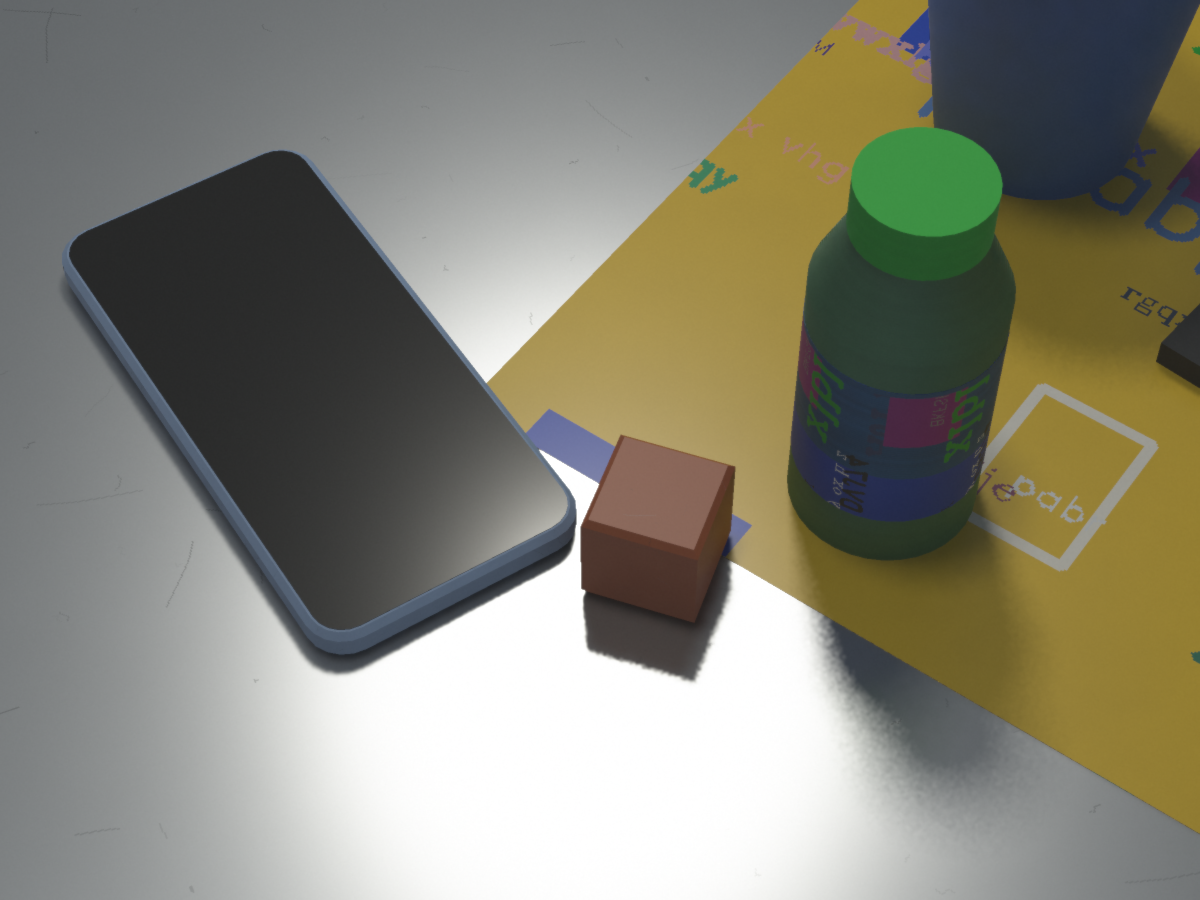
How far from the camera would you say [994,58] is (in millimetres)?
595

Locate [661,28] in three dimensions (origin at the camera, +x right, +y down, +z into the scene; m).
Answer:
(0.016, -0.113, 0.673)

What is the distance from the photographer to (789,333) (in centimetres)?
60.8

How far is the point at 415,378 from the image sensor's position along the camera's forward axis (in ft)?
1.932

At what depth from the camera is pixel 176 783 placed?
53.2cm

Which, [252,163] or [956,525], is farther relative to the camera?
[252,163]

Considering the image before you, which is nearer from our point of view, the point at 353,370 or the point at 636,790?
the point at 636,790

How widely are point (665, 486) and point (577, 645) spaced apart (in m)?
0.040

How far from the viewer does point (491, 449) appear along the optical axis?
576 millimetres

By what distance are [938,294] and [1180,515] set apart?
10.6cm

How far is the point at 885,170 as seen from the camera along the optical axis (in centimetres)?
50.3

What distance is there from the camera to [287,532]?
56.2cm

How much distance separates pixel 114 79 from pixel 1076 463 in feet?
0.883

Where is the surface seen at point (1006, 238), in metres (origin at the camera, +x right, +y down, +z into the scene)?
(0.101, -0.053, 0.627)

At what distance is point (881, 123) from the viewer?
0.651 metres

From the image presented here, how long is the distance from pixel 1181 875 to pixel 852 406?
0.387 ft

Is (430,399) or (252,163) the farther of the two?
(252,163)
